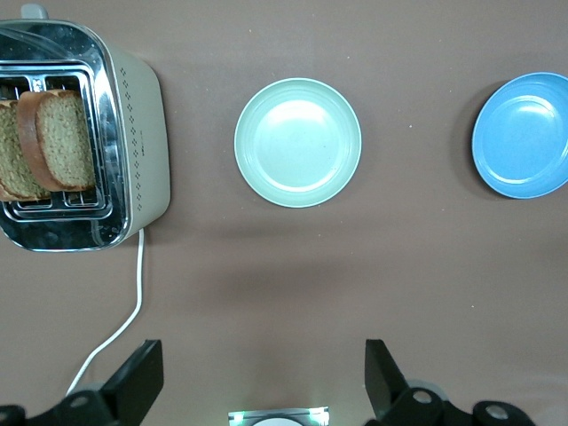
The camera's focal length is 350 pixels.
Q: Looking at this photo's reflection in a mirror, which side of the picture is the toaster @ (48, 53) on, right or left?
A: right
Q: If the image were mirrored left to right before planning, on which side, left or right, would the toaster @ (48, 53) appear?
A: right
